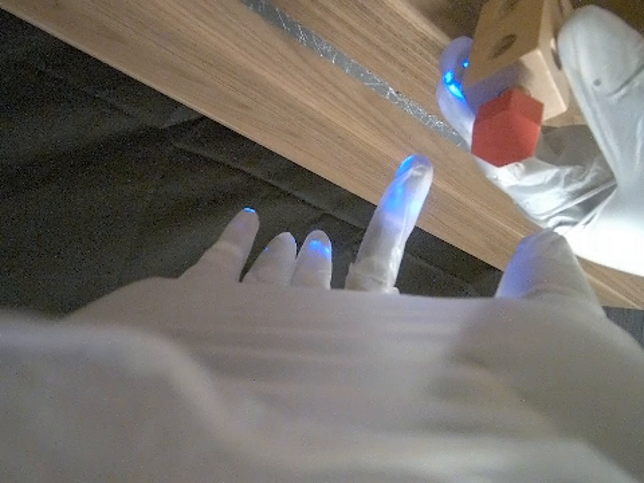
Which one's nearer, point (451, 145) or point (438, 36)? Point (438, 36).
What distance separates point (10, 77) from the camera, in inches? 15.7 in.
From where this photo was taken, how far away is point (330, 126), in inches? 15.8 in.
Between point (10, 77) and point (438, 36), what's the distance, in inches? 20.5 in.
Determine whether point (192, 59) is located at a distance greater than 6 in from the camera. Yes.
How far off is point (192, 59) from point (451, 145), in inches? 12.7 in.
